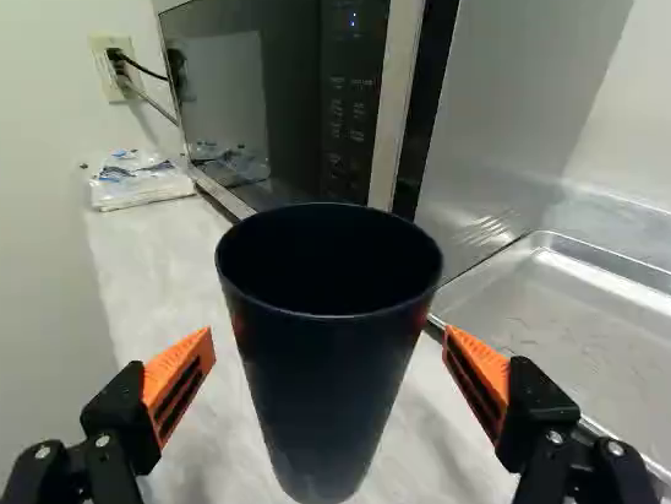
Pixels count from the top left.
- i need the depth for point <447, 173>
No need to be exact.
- 227 millimetres
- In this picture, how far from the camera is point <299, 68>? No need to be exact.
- 235 millimetres
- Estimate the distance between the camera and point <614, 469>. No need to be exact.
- 90 millimetres
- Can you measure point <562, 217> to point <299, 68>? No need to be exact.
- 460 millimetres
